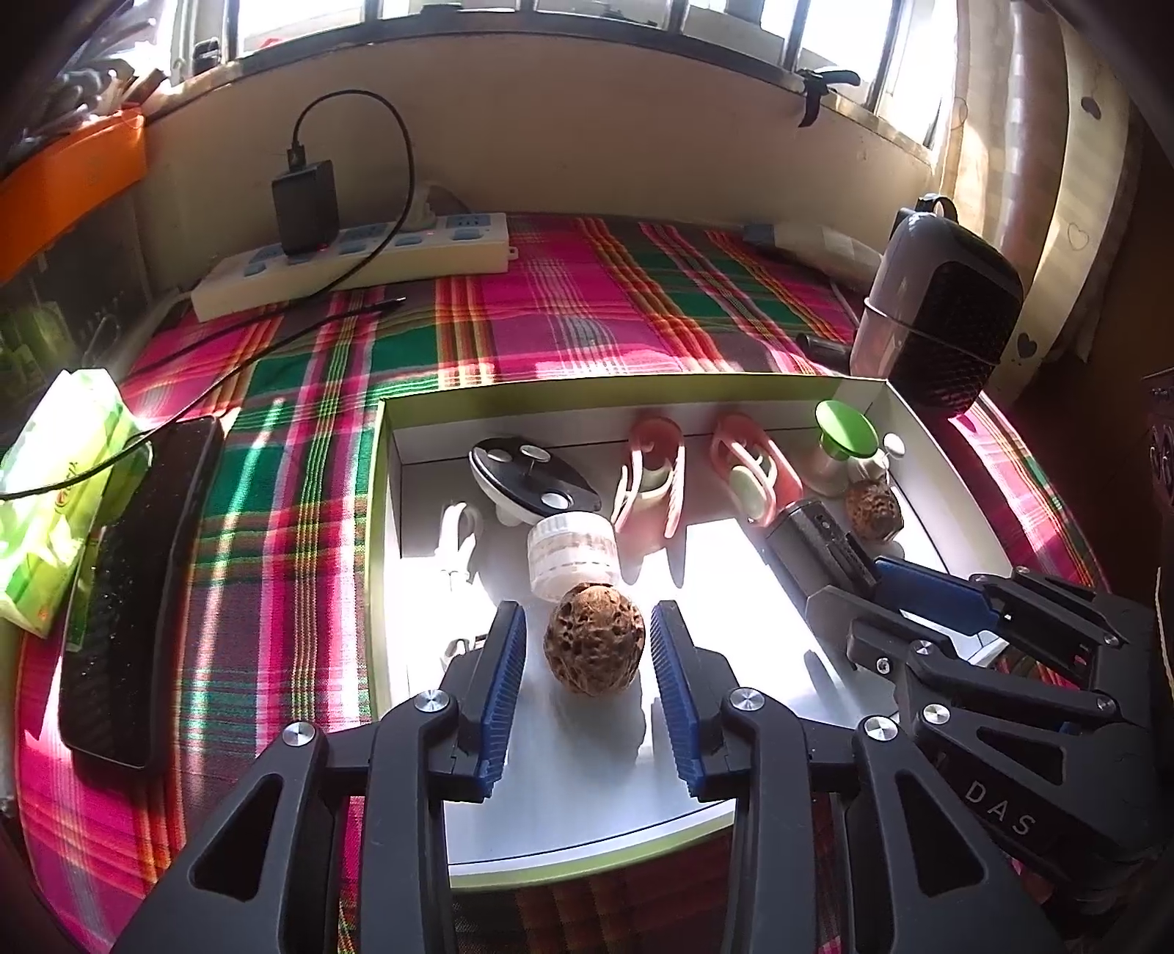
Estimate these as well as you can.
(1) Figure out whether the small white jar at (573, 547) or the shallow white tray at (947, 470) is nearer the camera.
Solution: small white jar
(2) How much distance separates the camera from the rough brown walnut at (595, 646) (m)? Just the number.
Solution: 0.111
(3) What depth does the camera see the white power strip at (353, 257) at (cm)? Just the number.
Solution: 24.8
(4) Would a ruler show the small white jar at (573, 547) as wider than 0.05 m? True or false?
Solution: False
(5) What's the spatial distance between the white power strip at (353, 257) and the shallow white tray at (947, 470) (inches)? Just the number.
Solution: 14.8
